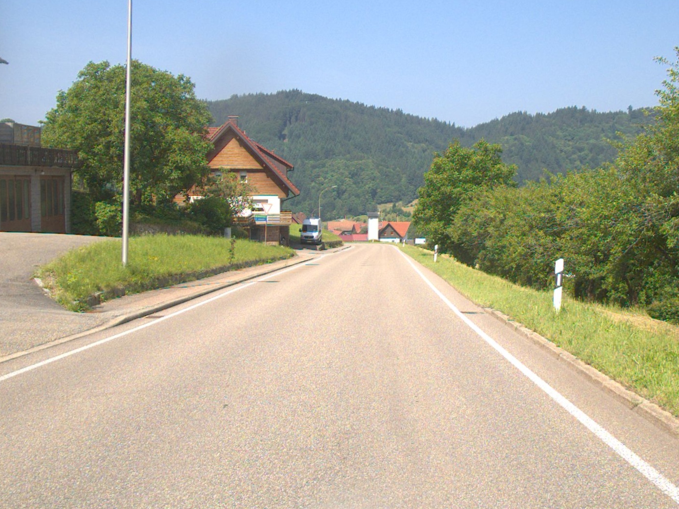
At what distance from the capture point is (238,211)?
6615 centimetres

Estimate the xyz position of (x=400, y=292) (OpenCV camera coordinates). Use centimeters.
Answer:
(170, 100, 2210)

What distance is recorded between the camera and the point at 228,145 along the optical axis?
76.3 meters

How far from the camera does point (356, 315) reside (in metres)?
15.7

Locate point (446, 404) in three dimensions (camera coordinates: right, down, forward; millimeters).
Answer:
(999, 1330, 7350)

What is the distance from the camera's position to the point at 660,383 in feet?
24.3

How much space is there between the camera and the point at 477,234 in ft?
160

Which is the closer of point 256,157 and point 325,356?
point 325,356

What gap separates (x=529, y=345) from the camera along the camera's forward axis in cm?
1141

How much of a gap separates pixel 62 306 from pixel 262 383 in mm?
9036

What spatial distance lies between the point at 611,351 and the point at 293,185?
67963 millimetres

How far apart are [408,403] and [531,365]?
279 cm

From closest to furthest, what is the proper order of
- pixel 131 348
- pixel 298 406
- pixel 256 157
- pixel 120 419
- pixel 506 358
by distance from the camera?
pixel 120 419 < pixel 298 406 < pixel 506 358 < pixel 131 348 < pixel 256 157

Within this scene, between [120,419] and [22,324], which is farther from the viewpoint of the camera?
[22,324]

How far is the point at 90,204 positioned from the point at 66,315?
41.5 metres

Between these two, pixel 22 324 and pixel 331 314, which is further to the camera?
pixel 331 314

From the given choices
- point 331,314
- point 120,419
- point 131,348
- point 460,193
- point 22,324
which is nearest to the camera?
point 120,419

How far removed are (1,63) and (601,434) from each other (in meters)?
44.2

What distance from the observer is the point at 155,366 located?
9.53 meters

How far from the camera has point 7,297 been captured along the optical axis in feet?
51.8

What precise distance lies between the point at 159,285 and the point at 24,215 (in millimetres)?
28189

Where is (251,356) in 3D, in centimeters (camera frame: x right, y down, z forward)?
(-114, 125, 1026)

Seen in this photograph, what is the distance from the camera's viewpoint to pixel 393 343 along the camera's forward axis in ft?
37.8
